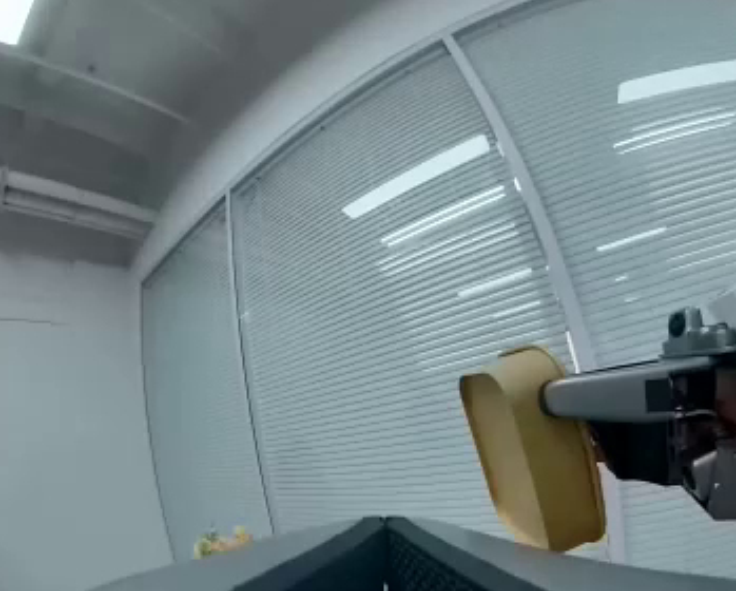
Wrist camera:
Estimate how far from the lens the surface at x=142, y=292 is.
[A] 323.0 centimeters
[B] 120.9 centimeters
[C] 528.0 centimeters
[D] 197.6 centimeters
[D]
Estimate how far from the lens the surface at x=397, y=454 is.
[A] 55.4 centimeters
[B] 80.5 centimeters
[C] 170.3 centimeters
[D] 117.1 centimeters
[B]
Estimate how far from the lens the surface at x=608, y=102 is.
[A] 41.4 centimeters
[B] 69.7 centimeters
[B]
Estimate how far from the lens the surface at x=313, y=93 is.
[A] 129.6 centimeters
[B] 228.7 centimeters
[A]
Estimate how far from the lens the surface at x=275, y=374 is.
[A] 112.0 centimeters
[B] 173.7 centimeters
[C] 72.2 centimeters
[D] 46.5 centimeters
[A]
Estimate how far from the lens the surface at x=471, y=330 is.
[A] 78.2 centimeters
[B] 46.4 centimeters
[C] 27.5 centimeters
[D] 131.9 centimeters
[A]
